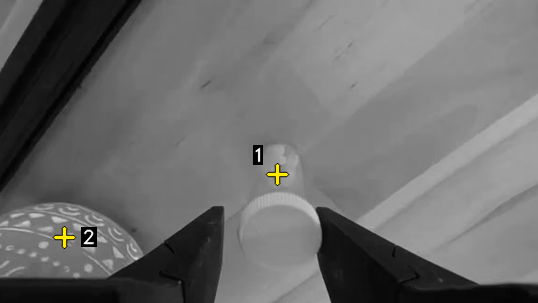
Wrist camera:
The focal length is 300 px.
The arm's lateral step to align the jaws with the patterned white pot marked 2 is 0.08m left.
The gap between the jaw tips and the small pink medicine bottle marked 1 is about 0.03m.
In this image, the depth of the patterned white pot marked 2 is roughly 0.13m.
